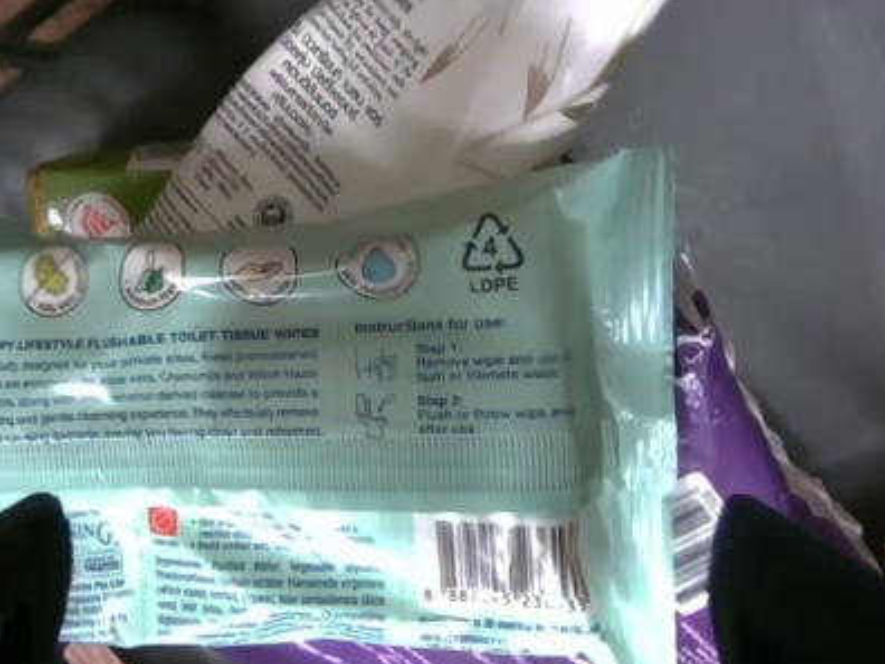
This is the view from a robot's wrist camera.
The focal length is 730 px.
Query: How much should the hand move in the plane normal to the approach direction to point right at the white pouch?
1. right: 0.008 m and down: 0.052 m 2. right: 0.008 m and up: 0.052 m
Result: 2. right: 0.008 m and up: 0.052 m
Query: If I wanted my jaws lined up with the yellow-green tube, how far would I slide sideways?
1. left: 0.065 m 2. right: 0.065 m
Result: 1. left: 0.065 m
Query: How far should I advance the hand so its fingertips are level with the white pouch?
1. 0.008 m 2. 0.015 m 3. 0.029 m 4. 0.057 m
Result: 4. 0.057 m
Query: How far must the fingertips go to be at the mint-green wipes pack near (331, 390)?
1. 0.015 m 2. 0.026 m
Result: 2. 0.026 m
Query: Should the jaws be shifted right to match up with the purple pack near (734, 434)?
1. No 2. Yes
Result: 2. Yes
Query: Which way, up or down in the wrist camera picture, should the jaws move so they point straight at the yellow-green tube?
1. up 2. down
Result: 1. up
